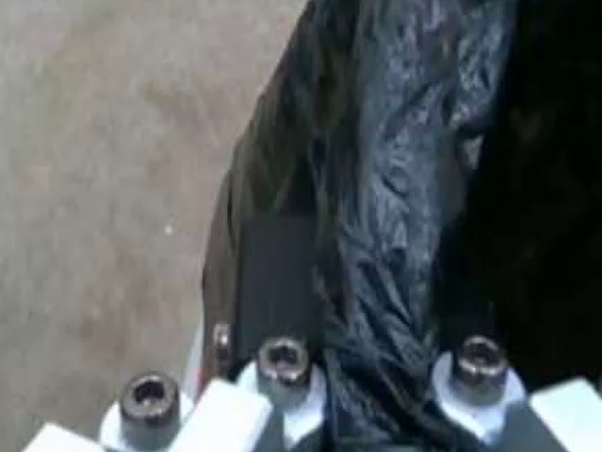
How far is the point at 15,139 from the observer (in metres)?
0.562

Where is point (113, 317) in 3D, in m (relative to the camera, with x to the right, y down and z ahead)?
(-0.142, 0.052, 0.507)

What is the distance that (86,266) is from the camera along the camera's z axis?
20.53 inches

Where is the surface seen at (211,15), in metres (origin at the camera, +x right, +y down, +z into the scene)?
(-0.089, -0.157, 0.668)

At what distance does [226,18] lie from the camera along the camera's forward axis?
0.669 meters

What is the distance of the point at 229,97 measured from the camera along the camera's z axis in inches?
24.56

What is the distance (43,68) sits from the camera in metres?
0.601

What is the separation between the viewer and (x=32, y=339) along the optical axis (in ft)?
1.601

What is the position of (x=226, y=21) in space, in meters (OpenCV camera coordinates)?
(-0.074, -0.153, 0.667)

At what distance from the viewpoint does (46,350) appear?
487 mm

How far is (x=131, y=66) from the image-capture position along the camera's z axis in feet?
2.033

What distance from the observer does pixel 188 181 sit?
575 mm
